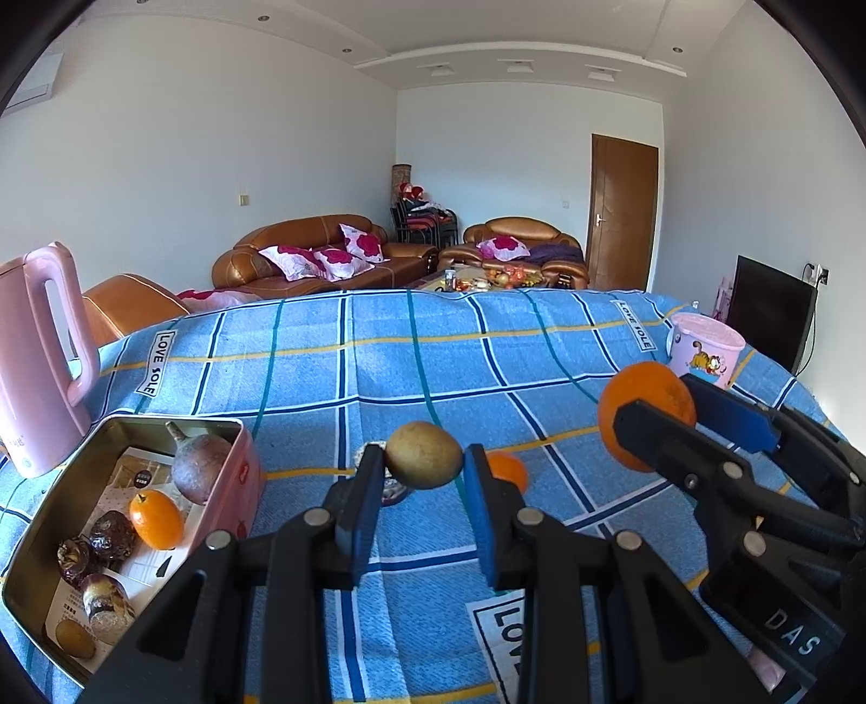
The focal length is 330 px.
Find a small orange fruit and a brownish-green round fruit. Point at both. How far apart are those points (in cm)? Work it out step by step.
Small orange fruit: pixel (509, 470), depth ≈ 18.8 cm
Brownish-green round fruit: pixel (424, 455), depth ≈ 11.3 cm
Offset across the image ≈ 6.0 cm
Depth offset = 18.8 - 11.3 = 7.5 cm
Straight-line distance = √(offset across the image² + depth offset²) = √(6.0² + 7.5²) = 9.6 cm
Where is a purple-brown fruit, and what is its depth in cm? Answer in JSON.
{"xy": [199, 468], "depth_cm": 15.9}
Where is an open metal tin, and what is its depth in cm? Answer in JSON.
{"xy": [227, 433], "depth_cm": 19.7}
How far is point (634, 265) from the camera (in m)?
3.441
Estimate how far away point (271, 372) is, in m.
0.316
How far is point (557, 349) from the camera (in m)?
0.367
